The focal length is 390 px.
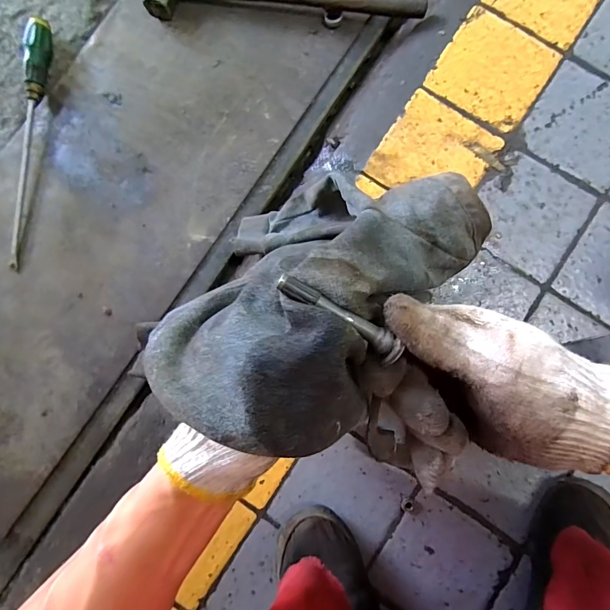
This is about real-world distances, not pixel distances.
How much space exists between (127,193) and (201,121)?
0.512 ft

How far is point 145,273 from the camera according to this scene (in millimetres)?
602

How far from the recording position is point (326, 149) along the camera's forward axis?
592 mm

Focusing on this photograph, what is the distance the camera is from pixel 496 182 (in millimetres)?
524

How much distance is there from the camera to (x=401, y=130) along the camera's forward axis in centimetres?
54.7

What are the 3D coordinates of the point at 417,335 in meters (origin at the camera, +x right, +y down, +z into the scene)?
(0.060, 0.016, 0.201)

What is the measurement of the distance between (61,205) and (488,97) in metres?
0.65

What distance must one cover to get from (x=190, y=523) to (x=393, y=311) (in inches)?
7.26

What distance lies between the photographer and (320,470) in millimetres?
516

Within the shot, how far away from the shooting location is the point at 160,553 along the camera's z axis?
0.25 m

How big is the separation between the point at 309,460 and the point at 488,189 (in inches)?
17.57

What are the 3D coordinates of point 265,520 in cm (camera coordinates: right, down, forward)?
(-4.8, 28.3, 52.3)

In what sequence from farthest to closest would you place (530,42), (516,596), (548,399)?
1. (530,42)
2. (516,596)
3. (548,399)

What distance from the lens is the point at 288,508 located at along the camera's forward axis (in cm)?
52.0

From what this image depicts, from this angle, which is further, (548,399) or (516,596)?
(516,596)

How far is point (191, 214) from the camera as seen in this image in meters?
0.60

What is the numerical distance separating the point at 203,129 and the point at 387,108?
27.9cm

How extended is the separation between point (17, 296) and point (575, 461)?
0.71 metres

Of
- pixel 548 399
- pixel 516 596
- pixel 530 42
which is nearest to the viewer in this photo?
pixel 548 399

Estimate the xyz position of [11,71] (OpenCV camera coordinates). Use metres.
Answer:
(-0.451, -0.364, 0.662)

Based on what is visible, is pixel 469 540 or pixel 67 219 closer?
pixel 469 540

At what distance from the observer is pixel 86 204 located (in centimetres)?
62.3
